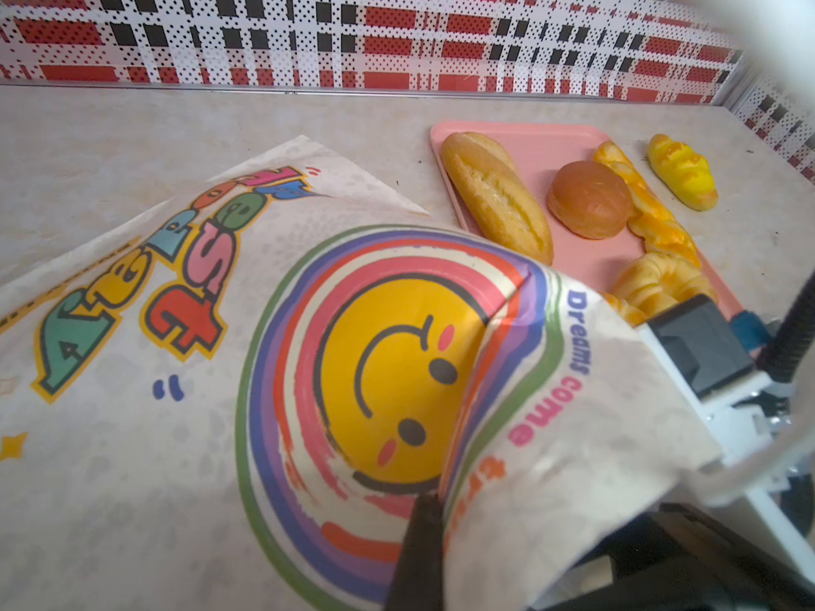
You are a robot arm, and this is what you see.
Operator: check: width of the round brown bun < 0.049 m?
Robot: No
Operator: Depth estimate for the pink tray, please.
Robot: 0.523 m
Operator: Quick one: depth of the yellow loaf near x=504, y=208?
Robot: 0.367 m
Operator: How far off is the round brown bun from whoever took this picture?
Robot: 0.401 m
